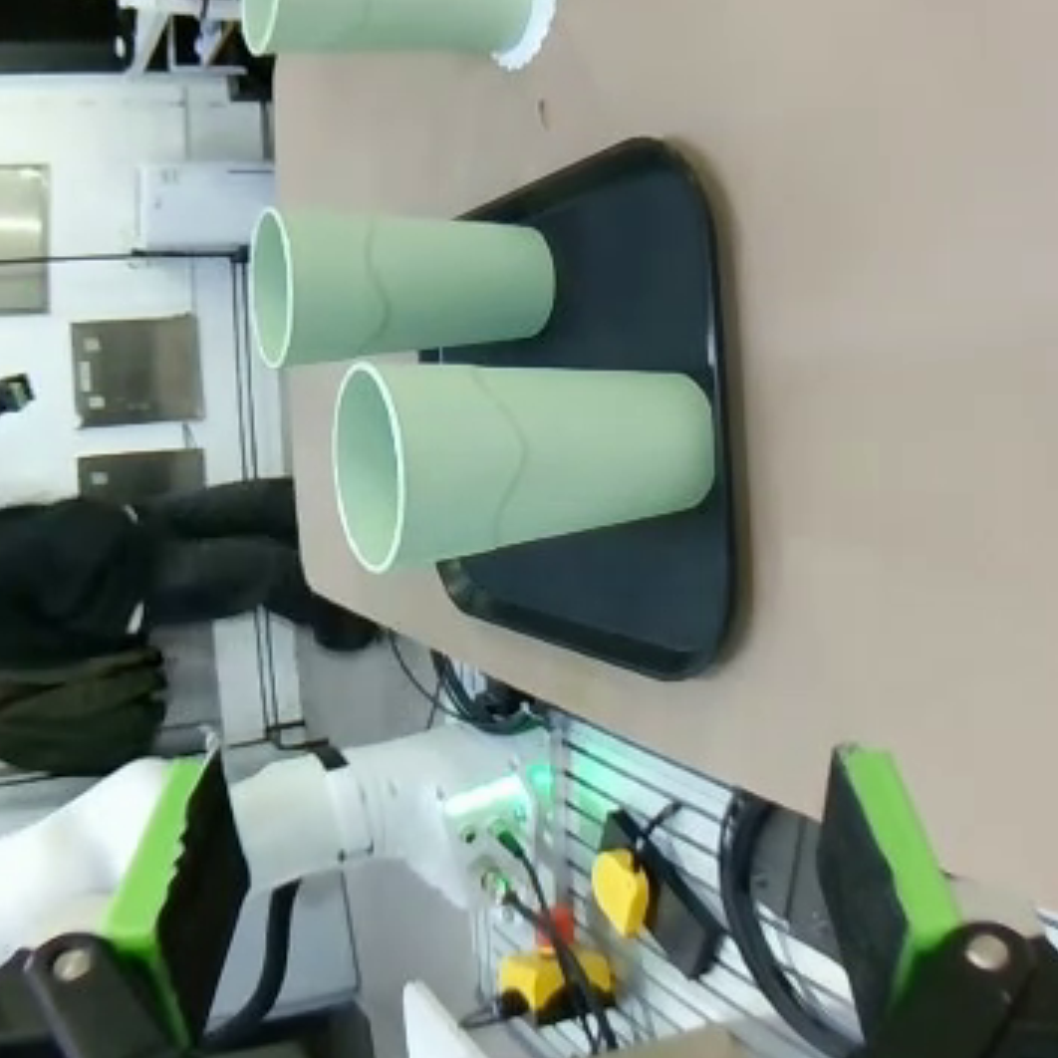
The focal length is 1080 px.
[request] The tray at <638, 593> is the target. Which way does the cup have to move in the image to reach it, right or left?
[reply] Right
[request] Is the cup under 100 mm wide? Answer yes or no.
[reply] Yes
